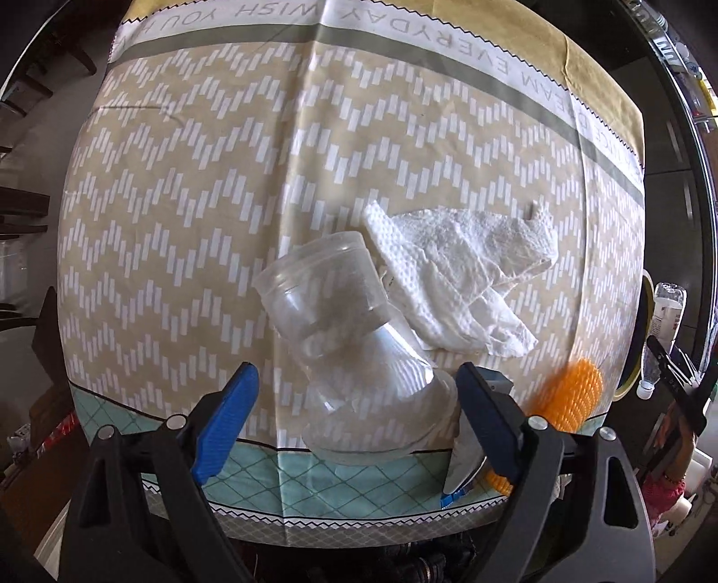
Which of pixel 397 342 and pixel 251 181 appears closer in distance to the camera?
pixel 397 342

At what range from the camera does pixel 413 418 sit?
113mm

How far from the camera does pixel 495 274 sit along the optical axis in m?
0.14

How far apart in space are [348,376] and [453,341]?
0.06 metres

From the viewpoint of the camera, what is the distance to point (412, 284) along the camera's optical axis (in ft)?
0.46

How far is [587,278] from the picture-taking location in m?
0.18

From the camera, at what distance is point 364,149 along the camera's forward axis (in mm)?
144

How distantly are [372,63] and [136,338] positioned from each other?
0.24 m

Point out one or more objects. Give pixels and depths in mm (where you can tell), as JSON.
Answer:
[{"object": "sachet", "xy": [464, 467], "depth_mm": 162}, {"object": "clear plastic cup", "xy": [345, 341]}]

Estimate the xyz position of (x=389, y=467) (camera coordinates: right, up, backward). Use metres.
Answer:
(0.025, -0.128, -0.173)

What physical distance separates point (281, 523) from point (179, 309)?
0.19 meters

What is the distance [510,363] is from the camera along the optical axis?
0.18 meters

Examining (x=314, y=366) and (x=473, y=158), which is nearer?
(x=314, y=366)

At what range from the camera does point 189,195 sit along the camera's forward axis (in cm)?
13.2

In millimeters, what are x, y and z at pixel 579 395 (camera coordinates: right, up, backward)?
(190, -87, -166)

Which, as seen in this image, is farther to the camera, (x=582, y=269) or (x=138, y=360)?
(x=582, y=269)

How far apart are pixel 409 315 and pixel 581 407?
19.3 cm

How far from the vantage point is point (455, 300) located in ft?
0.47
